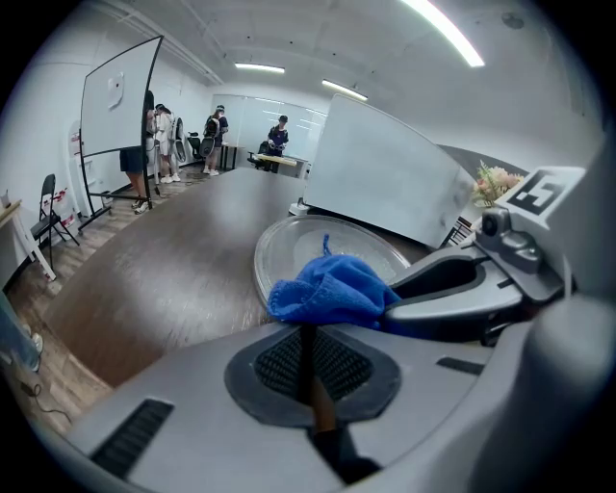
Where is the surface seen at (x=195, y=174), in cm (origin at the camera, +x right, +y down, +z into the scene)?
(-264.1, -169.1, 276.3)

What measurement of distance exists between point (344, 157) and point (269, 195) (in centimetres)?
21.3

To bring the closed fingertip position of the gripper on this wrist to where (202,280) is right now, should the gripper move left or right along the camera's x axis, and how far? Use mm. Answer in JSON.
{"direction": "left", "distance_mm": 113}

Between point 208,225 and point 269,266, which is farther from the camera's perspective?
point 208,225

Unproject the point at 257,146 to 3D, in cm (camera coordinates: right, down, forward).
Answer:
(-152.2, -304.8, 384.7)

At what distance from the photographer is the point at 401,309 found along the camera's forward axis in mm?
89

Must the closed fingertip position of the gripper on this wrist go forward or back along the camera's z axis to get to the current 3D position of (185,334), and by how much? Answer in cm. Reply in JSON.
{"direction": "back", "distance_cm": 2.8}

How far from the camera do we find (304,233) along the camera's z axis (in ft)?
0.781

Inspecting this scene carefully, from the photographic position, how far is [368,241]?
0.275m

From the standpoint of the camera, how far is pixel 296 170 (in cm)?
399.2

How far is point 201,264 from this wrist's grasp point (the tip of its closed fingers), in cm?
13.4

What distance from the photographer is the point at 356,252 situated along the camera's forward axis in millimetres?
234

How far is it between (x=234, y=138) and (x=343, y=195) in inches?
201.16

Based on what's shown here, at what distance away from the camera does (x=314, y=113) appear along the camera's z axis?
3519mm

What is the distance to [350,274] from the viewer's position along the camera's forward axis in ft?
0.349

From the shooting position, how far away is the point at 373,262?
22.5 cm

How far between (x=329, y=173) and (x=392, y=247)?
0.659ft

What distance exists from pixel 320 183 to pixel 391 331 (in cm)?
29.6

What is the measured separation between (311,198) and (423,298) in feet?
0.953

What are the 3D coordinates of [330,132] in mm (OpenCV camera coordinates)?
(47, -225, 244)

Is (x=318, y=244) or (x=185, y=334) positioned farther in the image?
(x=318, y=244)

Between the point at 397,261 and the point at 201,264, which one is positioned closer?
the point at 201,264

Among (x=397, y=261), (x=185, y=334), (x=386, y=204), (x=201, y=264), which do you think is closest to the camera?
(x=185, y=334)

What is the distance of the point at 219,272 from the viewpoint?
0.463ft

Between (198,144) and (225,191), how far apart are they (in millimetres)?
4636

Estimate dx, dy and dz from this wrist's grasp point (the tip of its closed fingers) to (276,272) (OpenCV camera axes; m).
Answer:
(-0.041, -0.024, 0.048)

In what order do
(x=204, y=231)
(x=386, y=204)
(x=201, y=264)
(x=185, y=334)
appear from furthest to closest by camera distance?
(x=386, y=204)
(x=204, y=231)
(x=201, y=264)
(x=185, y=334)
